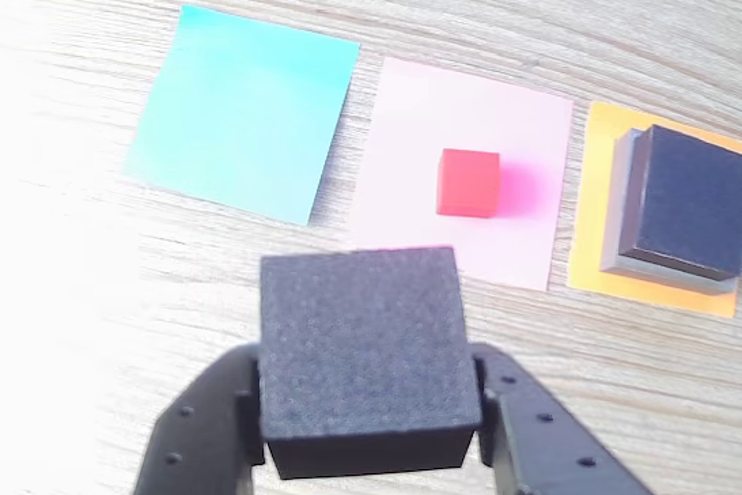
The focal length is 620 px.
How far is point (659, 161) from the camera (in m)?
0.277
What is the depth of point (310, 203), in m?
0.316
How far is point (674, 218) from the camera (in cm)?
27.1
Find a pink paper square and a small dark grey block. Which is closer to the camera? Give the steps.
Pink paper square: pixel (407, 132), depth ~ 32.8 cm
Small dark grey block: pixel (362, 358), depth ~ 11.0 cm
Comparison: 11.0 < 32.8
Answer: small dark grey block
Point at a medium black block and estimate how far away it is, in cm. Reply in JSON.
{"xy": [688, 200], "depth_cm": 27.3}
